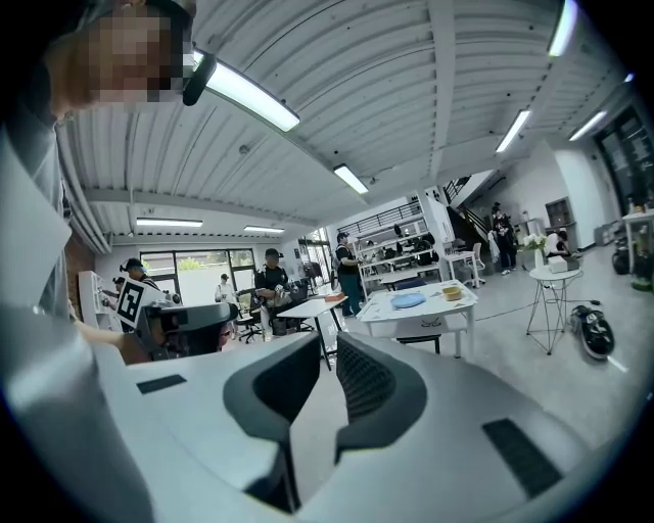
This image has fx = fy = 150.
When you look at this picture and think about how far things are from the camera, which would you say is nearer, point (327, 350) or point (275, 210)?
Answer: Point (327, 350)
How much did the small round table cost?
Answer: The photo can't show what the table cost.
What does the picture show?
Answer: A wide fisheye view of a bright indoor workspace with white tables, dark chairs, shelves and several people, with a person's blurred face close to the camera at the top left.
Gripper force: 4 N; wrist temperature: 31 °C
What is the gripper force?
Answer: 4 N.
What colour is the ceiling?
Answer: White or pale grey.
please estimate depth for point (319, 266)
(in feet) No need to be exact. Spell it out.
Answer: Seventeen feet
